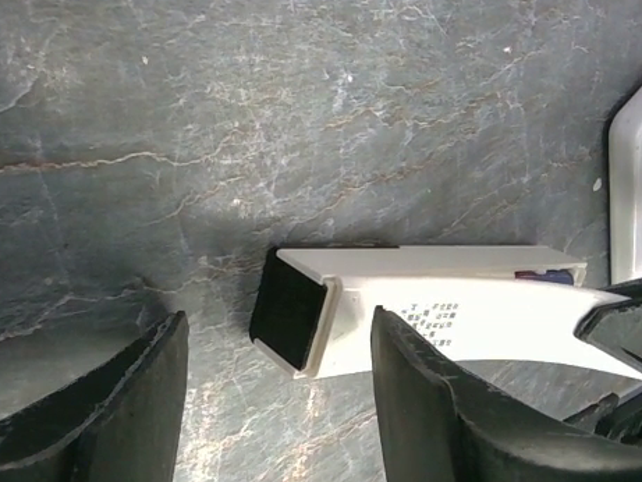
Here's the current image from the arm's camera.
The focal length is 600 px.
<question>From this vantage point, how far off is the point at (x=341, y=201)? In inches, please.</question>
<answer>7 inches</answer>
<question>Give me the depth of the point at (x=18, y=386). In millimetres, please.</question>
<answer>126 millimetres</answer>
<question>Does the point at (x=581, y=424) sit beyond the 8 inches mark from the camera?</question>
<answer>yes</answer>
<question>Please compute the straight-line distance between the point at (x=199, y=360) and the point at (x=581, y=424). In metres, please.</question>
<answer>0.32 metres</answer>
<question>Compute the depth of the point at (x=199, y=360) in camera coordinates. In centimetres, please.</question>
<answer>16 centimetres</answer>
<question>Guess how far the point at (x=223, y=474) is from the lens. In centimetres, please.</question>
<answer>18 centimetres</answer>
